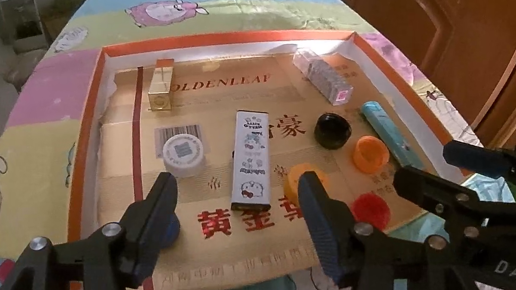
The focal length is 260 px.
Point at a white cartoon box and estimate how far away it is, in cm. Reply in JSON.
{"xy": [251, 157], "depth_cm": 17.8}
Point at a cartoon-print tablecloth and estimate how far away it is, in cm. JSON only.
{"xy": [41, 83], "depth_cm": 23.9}
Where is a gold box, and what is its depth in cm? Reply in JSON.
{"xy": [160, 88], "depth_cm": 21.1}
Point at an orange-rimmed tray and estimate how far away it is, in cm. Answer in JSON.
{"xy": [87, 118], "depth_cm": 17.7}
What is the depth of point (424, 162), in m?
0.200
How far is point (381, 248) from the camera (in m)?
0.063
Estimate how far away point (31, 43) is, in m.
1.429
